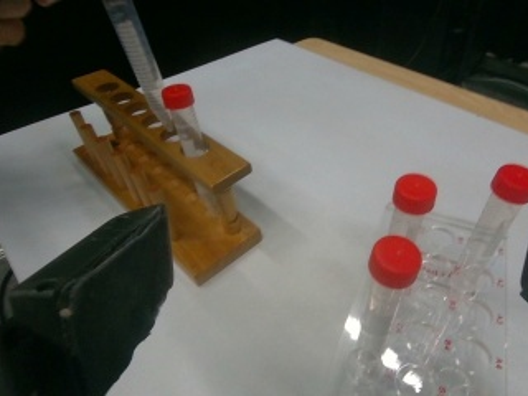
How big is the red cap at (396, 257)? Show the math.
True span ≈ 2.2 cm
Endpoints: (387, 286), (403, 238)
Apparent span = √((403 − 387)² + (286 − 238)²) = 51 px
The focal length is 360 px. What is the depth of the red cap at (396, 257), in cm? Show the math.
Distance = focal length × true span ÷ apparent span = 360 × 2.2 ÷ 51 = 15.5 cm
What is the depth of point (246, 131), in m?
0.445
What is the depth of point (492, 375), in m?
0.167
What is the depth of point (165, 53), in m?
0.858
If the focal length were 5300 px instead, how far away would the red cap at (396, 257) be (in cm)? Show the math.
Distance = focal length × true span ÷ apparent span = 5300 × 2.2 ÷ 51 = 228.6 cm
